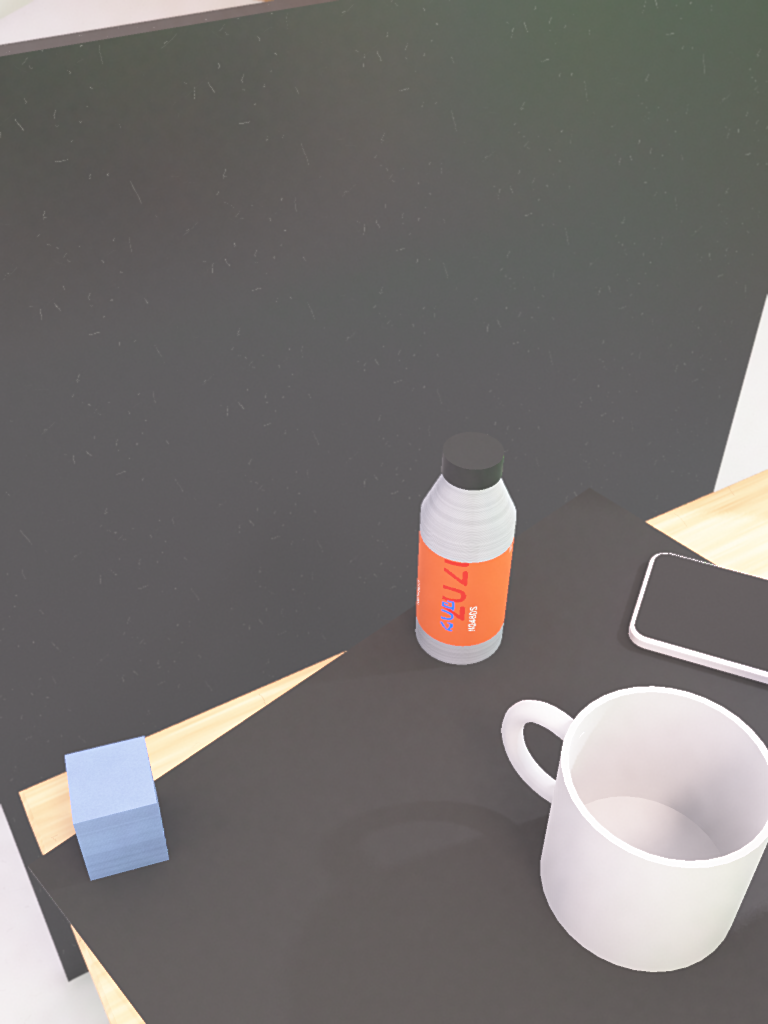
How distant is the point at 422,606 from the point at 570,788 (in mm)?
168

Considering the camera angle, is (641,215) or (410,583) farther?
(410,583)

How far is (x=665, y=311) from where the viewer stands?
3.497ft

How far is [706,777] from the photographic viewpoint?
1.637 feet

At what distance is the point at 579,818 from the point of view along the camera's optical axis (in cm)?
43.6

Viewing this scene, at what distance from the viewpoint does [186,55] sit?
67.6 cm

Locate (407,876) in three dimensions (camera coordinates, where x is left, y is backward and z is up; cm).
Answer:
(-1.1, -50.3, -16.8)

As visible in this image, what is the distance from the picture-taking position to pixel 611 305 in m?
1.019

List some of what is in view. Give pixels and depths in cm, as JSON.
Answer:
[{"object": "mug", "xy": [656, 803], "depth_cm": 52.9}]

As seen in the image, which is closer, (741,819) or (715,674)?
(741,819)

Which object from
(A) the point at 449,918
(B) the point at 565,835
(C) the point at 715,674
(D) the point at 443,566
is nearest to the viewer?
(B) the point at 565,835

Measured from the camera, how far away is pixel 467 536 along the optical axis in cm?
53.9

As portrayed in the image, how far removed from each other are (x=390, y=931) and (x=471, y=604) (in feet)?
0.549

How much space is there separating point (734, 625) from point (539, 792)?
0.172 meters

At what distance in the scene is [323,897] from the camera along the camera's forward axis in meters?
0.494

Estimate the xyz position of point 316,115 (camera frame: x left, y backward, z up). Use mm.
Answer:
(46, -746, 271)

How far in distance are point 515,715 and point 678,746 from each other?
76 mm

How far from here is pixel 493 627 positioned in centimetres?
58.9
